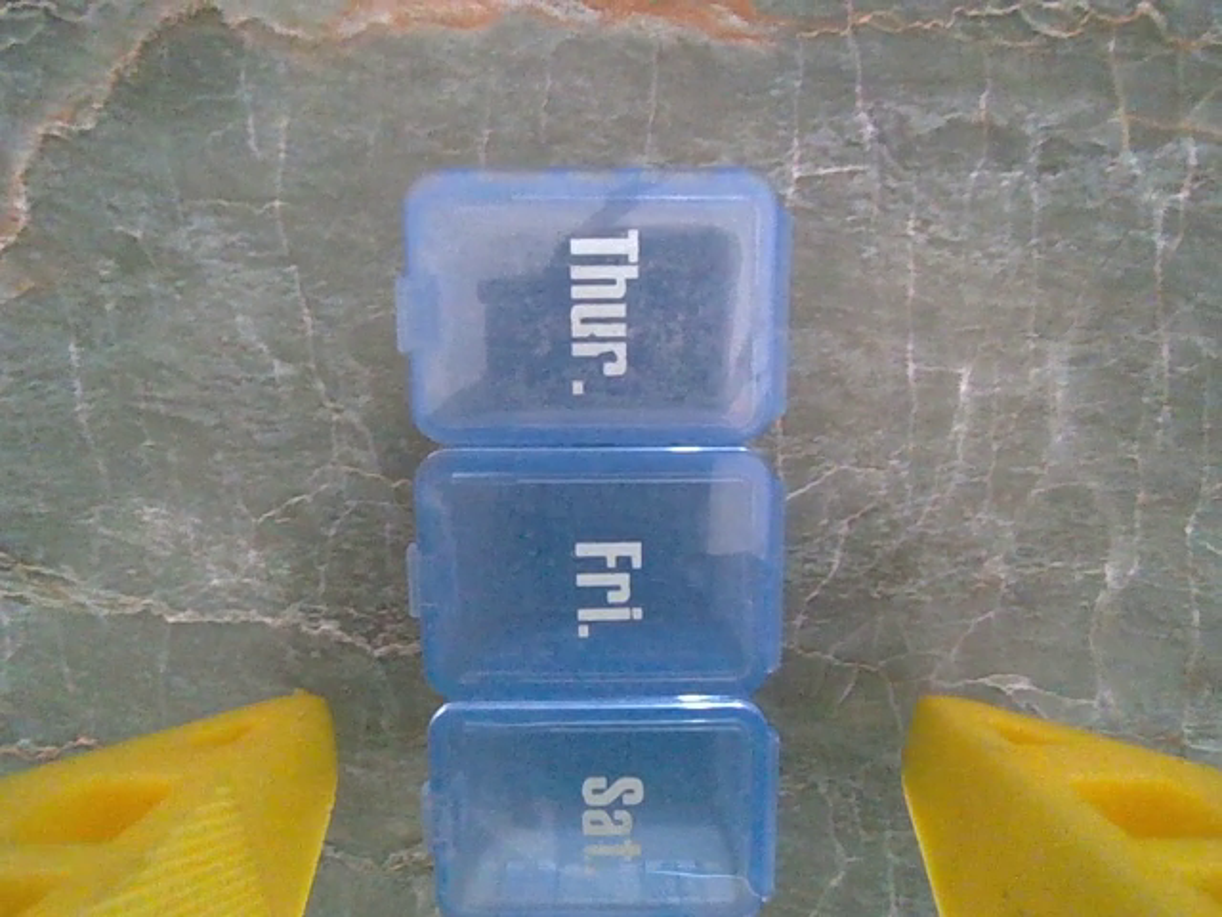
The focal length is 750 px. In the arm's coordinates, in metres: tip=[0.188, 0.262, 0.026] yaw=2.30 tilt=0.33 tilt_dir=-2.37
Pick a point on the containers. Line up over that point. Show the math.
Containers: pixel (592, 574)
Spot straight below the gripper: (621, 733)
Gap right in the image: about -0.003 m
Gap up in the image: about 0.022 m
Image right, in the arm's axes = (cos(yaw), sin(yaw)) = (cos(2.30), sin(2.30)) = (-0.666, 0.746)
Image up, in the arm's axes = (-sin(yaw), cos(yaw)) = (-0.746, -0.666)
Move = gap right * image right + gap up * image up = -0.003 * (-0.666, 0.746) + 0.022 * (-0.746, -0.666) = (-0.014, -0.017) m
Goal = tip + move = (0.188, 0.262) + (-0.014, -0.017) = (0.174, 0.245) m
Distance to move = sqrt((-0.014)^2 + (-0.017)^2) = 0.022 m
Lined up to begin with (within 0.02 m)? 0.022 >= 0.02, so no
